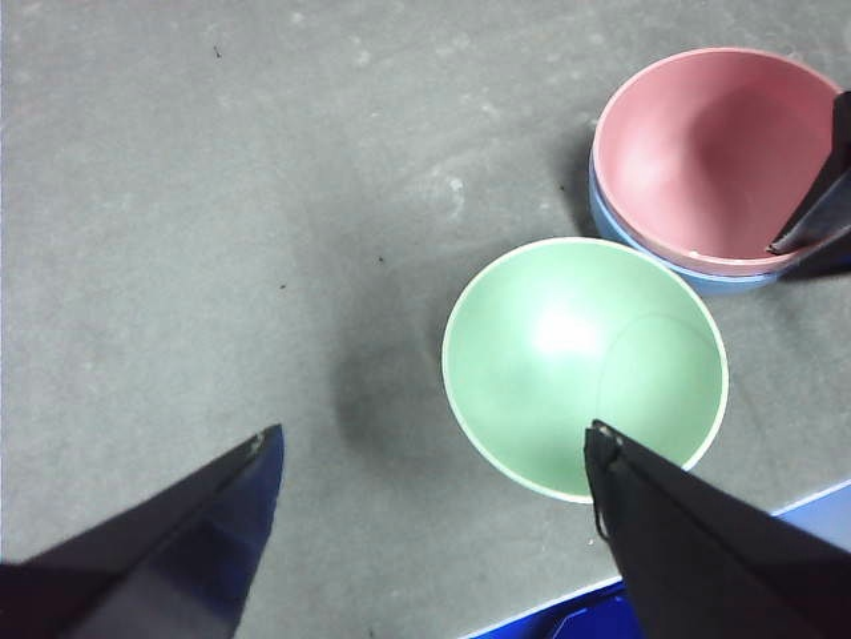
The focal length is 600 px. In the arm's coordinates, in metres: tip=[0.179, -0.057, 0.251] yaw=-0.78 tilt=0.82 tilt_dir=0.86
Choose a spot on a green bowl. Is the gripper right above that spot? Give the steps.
Green bowl: at (572, 332)
Spot straight below the gripper: (469, 554)
Gap right in the picture: about 0.070 m
Gap up in the picture: about 0.130 m
Picture right, in the arm's axes = (cos(yaw), sin(yaw)) = (cos(-0.78), sin(-0.78)) = (0.711, -0.703)
Picture up, in the arm's axes = (-sin(yaw), cos(yaw)) = (0.703, 0.711)
Move = gap right * picture right + gap up * picture up = 0.070 * (0.711, -0.703) + 0.130 * (0.703, 0.711) = (0.141, 0.043) m
Target = tip + move = (0.179, -0.057) + (0.141, 0.043) = (0.320, -0.014) m
Length of the move = sqrt(0.141^2 + 0.043^2) = 0.147 m
Lined up (within 0.02 m)? 0.147 >= 0.02, so no
